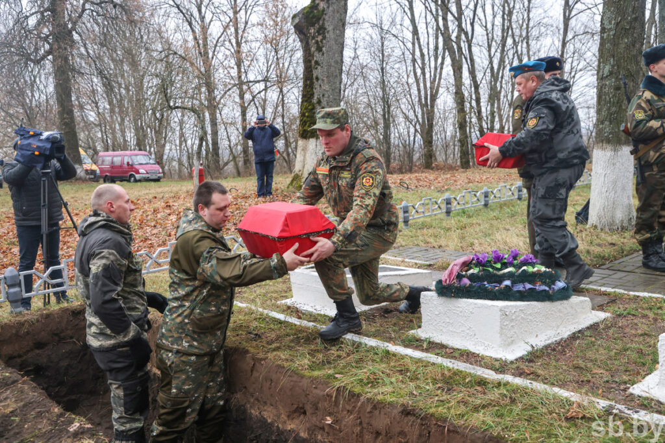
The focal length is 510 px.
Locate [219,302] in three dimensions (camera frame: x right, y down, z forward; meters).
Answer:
(-0.75, 0.54, 3.41)

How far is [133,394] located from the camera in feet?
11.6

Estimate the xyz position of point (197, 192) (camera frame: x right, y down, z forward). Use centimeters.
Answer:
(-87, -18, 330)

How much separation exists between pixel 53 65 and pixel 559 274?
70.8ft

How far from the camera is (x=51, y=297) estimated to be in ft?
20.3

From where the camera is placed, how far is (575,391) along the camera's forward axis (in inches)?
114

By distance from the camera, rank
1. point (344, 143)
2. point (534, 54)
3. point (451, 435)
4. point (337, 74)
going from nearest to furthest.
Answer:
1. point (451, 435)
2. point (344, 143)
3. point (337, 74)
4. point (534, 54)

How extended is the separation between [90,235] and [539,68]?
4145 millimetres

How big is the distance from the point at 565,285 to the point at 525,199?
8.87 metres

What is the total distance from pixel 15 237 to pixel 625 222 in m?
11.0

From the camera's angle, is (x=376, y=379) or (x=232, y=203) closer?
(x=376, y=379)

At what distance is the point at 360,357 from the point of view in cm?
358

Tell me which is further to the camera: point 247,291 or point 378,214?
point 247,291

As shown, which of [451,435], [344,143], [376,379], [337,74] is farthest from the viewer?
[337,74]

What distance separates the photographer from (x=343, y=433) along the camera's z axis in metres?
3.14

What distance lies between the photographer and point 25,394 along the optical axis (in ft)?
12.7

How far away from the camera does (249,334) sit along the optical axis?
4.30 meters

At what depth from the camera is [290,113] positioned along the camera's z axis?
3061 centimetres

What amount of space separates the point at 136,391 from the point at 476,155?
11.7 ft

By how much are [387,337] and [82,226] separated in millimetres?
2367

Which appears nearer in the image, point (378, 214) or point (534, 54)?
point (378, 214)

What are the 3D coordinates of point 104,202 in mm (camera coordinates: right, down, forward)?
(-1544, -132, 3467)

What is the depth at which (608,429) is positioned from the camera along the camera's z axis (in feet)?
7.91
